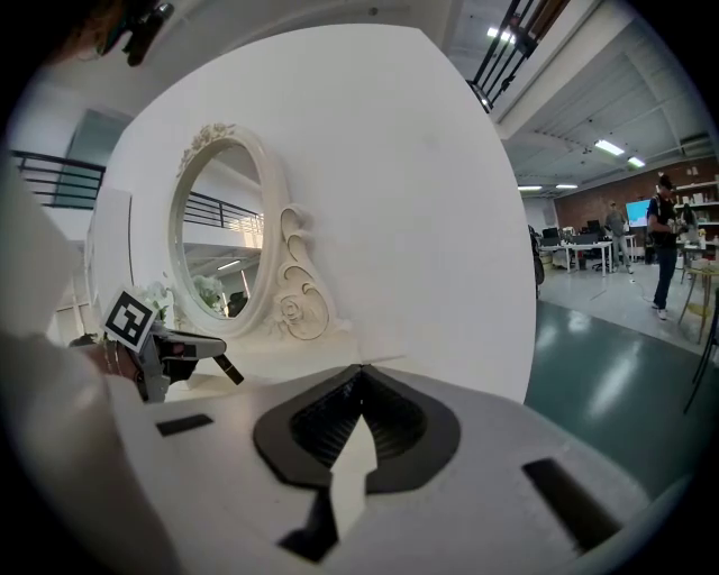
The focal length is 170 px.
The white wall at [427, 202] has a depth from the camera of 0.371 m.
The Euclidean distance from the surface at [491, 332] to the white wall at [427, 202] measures 0.384 m.
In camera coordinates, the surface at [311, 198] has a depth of 0.393 m.
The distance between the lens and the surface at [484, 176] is 0.352 m.
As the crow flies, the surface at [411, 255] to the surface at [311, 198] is 0.286 m.
